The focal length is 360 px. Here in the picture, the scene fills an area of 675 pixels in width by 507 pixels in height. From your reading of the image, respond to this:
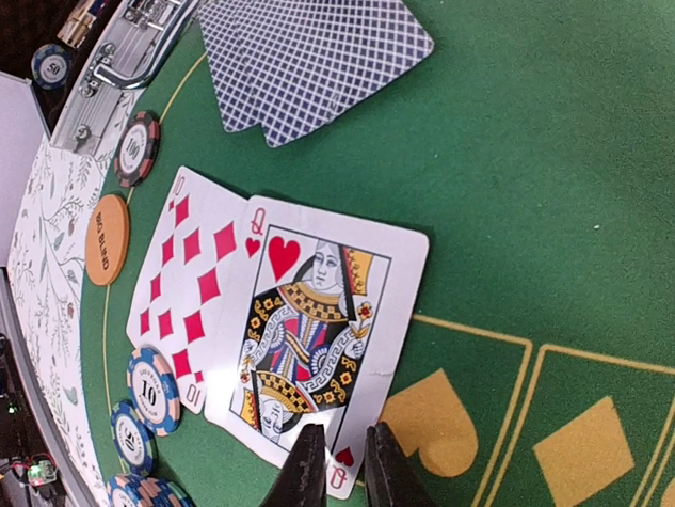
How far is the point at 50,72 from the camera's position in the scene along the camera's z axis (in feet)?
0.759

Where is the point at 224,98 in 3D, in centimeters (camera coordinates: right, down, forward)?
(-4.2, -5.8, 12.3)

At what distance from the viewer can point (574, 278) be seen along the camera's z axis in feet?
0.249

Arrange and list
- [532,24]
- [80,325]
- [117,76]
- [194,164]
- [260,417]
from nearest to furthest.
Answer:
[532,24], [260,417], [194,164], [117,76], [80,325]

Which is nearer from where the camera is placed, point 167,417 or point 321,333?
point 321,333

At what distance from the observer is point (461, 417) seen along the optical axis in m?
0.085

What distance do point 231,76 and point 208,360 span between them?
10.7cm

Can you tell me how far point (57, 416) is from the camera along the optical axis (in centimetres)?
20.3

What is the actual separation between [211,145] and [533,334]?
13.1 centimetres

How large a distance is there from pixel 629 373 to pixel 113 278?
0.208m

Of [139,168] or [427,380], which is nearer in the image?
[427,380]

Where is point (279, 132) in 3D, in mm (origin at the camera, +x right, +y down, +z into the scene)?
(-19, -39, 112)

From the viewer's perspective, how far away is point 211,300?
12.5 centimetres

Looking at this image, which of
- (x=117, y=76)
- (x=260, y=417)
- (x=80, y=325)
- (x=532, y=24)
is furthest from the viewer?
(x=80, y=325)

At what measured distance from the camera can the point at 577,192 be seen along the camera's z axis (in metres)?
0.077

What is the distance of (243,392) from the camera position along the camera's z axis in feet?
0.378

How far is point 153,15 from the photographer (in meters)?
0.169

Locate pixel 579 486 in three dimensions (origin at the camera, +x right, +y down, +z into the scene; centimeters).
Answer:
(6.3, 6.1, 6.7)

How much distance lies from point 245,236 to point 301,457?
0.074 meters

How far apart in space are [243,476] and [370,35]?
0.516 ft

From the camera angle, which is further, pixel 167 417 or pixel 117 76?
pixel 117 76

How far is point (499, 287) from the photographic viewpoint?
84mm

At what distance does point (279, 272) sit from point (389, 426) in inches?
2.23
